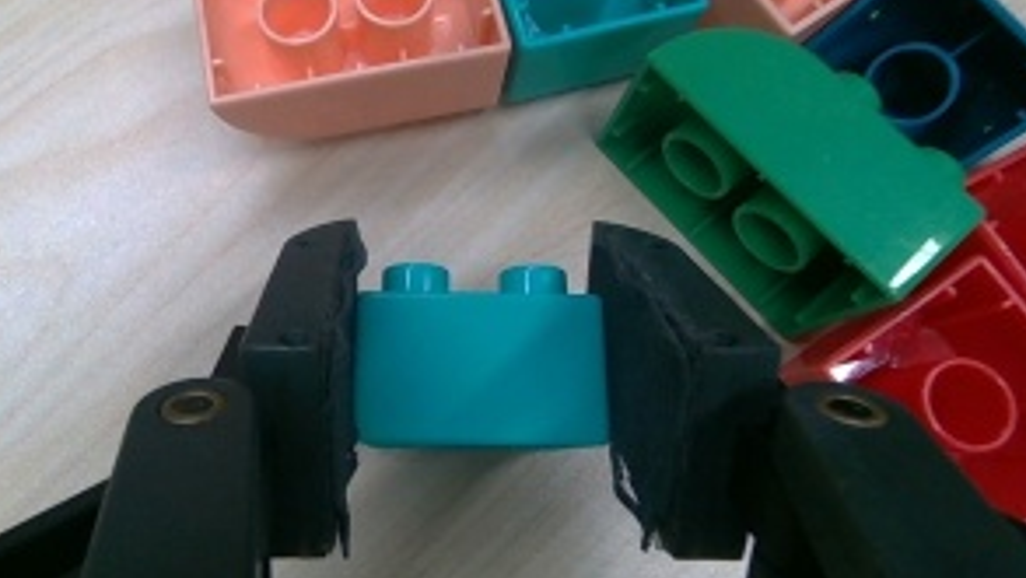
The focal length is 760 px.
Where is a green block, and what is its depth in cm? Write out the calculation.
Pixel: (824, 208)
Edges: (666, 46), (909, 289)
Size in pixels = √((909 - 666)² + (289 - 46)²) = 344 px
Physical size ≈ 4.7 cm
Distance = focal length · physical size / size in pixels = 760 · 4.7 / 344 = 10.4 cm
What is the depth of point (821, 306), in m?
0.119
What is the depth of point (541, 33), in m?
0.138
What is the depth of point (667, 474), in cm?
7.6
